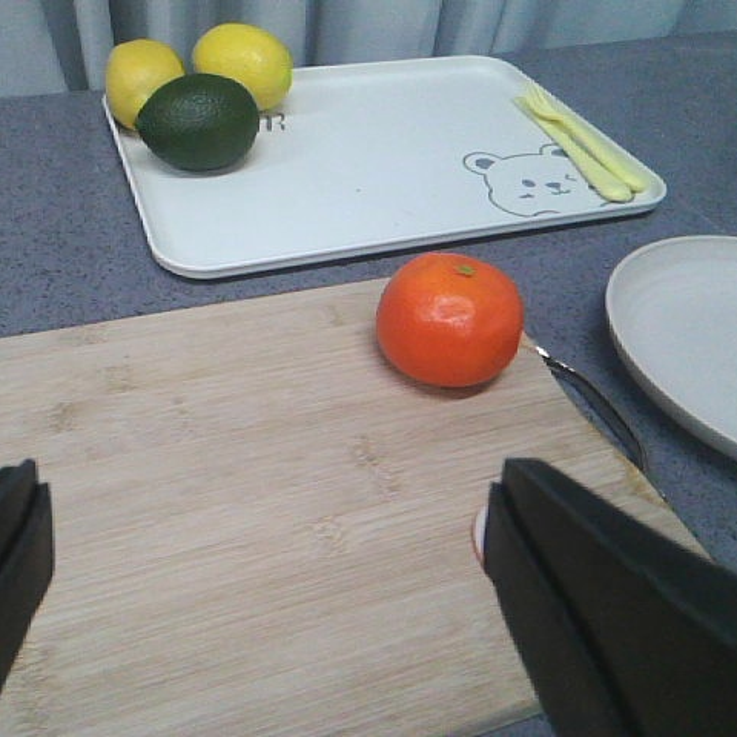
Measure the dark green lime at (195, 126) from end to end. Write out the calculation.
Physical size ≈ 7.4 cm
Endpoints: (163, 159), (239, 83)
Apparent size = sqrt((239 - 163)^2 + (159 - 83)^2) = 107 px
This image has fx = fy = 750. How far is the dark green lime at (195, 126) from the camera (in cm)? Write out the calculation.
Depth = focal length * physical size / apparent size = 750 * 7.4 / 107 = 51.9 cm
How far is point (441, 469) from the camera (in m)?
0.342
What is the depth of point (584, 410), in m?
0.392
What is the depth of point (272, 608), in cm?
28.8
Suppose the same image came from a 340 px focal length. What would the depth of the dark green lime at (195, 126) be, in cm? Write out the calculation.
Depth = focal length * physical size / apparent size = 340 * 7.4 / 107 = 23.5 cm
